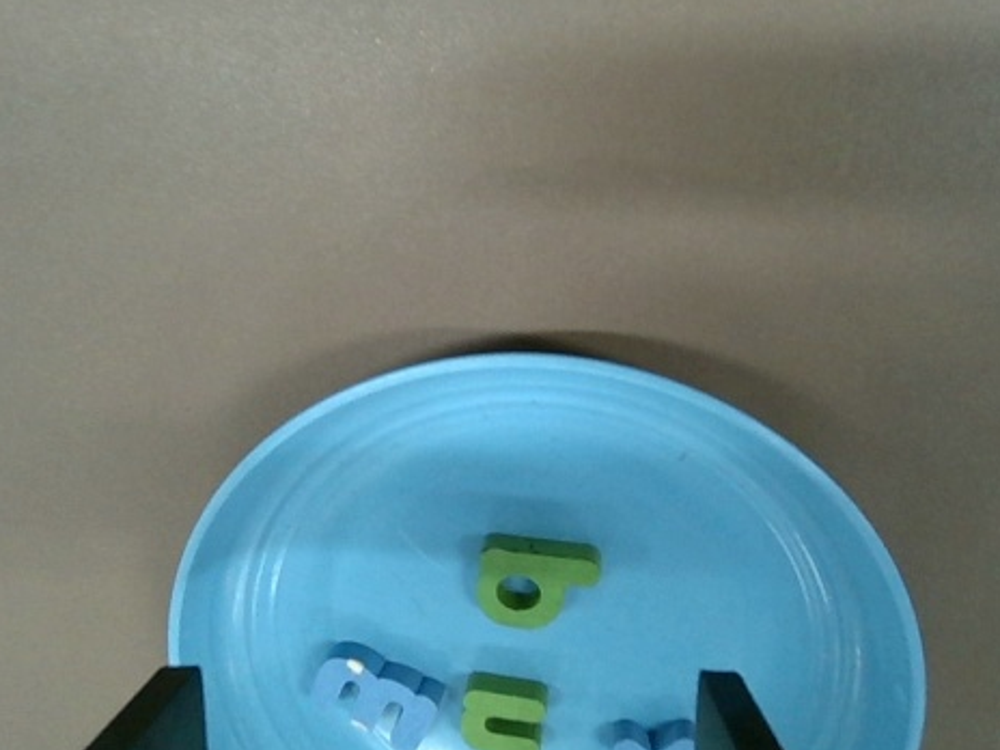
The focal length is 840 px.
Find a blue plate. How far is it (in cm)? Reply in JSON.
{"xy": [345, 533], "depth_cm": 23.5}
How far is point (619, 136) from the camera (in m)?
0.198
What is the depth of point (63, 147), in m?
0.213
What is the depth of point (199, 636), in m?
0.233
